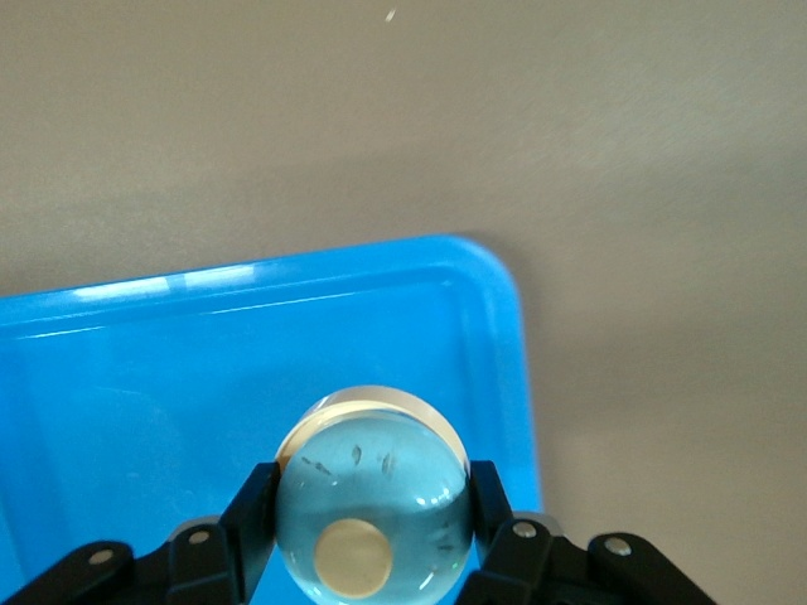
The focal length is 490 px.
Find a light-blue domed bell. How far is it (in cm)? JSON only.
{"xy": [373, 493], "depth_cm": 12.5}
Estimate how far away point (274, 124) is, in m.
0.241
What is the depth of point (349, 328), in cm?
25.3
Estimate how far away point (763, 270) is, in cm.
23.8
